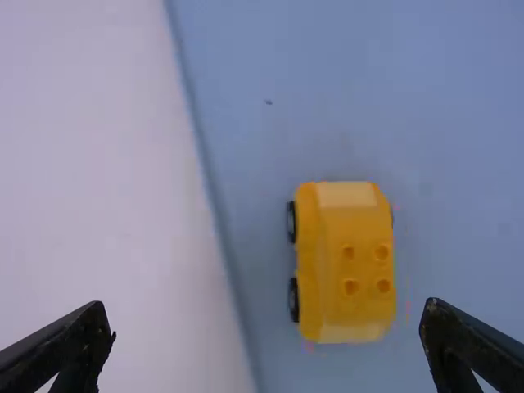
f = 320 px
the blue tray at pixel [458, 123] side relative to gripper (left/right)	right
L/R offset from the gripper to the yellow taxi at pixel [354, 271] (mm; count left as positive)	-45
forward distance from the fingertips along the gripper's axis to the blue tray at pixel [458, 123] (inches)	6.5
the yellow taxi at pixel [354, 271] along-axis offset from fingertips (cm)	5.9
